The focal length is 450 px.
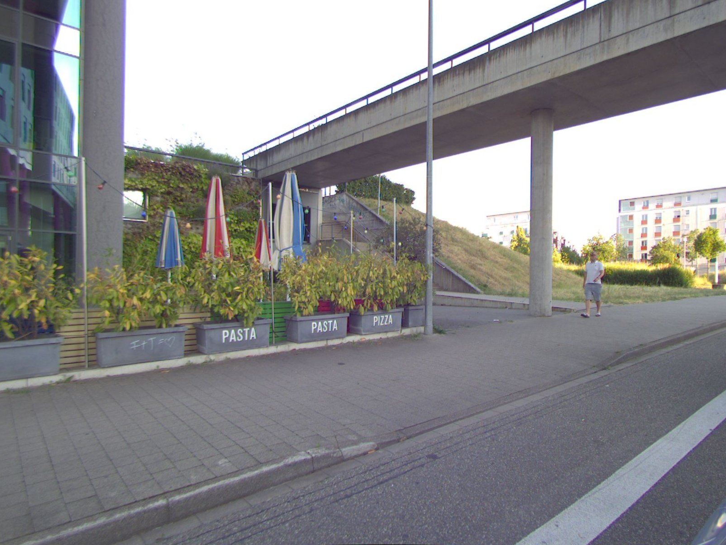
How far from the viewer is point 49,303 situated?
5.27 meters

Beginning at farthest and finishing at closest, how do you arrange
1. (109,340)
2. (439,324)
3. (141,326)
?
(439,324)
(141,326)
(109,340)

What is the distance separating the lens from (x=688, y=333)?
8.96 meters

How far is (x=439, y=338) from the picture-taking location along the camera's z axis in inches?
331

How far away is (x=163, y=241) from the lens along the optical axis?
51.8 feet

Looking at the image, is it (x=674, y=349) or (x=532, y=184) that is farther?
(x=532, y=184)

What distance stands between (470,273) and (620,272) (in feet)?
63.9

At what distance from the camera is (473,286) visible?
19.9 meters

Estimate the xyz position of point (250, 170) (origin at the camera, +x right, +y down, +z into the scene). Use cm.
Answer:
(-558, -489, 2274)

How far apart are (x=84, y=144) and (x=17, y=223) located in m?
6.39

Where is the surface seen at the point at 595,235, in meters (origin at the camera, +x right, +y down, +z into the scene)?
(36.70, -5.66, 69.33)

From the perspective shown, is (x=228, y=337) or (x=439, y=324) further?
(x=439, y=324)

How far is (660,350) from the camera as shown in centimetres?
772

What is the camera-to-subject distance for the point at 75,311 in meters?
5.98

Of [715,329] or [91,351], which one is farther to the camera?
[715,329]

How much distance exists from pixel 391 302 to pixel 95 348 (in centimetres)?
509

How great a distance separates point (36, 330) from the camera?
17.8 feet

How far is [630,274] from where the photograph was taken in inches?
1308

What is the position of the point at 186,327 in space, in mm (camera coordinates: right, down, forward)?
(-2599, 786, 6828)

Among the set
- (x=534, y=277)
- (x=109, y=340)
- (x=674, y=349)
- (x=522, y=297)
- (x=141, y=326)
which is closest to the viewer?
(x=109, y=340)

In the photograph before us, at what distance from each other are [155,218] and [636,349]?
1786 cm

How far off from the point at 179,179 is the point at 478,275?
1413cm

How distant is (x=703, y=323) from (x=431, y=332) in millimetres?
6748
